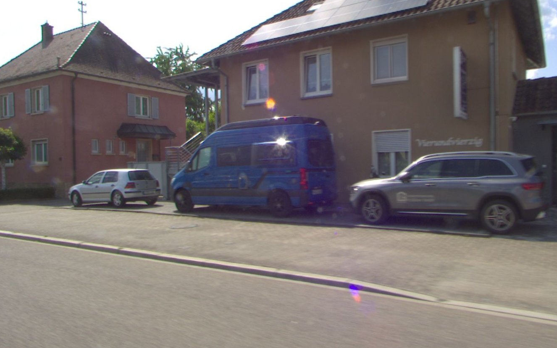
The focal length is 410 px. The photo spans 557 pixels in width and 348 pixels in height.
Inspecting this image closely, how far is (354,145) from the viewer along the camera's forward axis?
13.6 meters

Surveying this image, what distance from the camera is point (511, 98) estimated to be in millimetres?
11400

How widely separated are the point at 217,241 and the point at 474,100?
808 centimetres

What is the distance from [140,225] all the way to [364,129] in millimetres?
7353

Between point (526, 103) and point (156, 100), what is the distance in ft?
74.7

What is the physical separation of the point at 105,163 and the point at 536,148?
22587mm

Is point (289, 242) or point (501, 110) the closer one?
point (289, 242)

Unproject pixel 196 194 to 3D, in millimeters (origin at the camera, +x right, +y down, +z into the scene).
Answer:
(-2619, 636, 13570)

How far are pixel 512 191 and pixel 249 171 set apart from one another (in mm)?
7054

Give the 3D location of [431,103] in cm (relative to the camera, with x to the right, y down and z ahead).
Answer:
(459, -204, 1206)

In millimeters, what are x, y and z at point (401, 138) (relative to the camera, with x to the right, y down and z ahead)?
(3876, -1078, 12741)

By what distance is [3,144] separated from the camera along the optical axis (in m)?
22.4

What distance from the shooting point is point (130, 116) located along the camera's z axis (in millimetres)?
26786

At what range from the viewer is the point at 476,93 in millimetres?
11315

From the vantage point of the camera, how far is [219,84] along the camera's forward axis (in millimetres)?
18827

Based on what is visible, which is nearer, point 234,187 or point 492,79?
point 492,79

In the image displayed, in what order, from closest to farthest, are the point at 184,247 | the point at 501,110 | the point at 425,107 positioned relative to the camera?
the point at 184,247, the point at 501,110, the point at 425,107

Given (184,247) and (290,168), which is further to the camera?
(290,168)

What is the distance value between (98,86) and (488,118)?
21816 millimetres

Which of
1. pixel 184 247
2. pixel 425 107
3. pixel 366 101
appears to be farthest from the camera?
pixel 366 101

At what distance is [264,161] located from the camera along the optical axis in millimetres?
11982

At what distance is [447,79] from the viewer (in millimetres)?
11784

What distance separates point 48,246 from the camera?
9097mm
